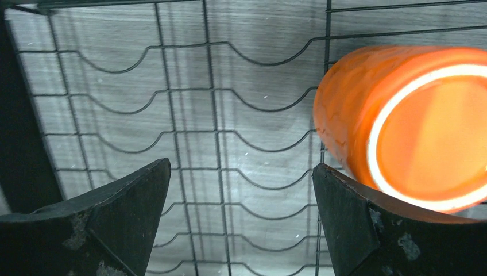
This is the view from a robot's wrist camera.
Q: Would a small rightward step of the gripper, as seen by the wrist camera, shrink its side-to-side gap to the glossy orange ceramic mug at 399,111?
A: yes
Q: Would a sideways shift to the camera's left take the gripper toward or away from the glossy orange ceramic mug at 399,111?
A: away from
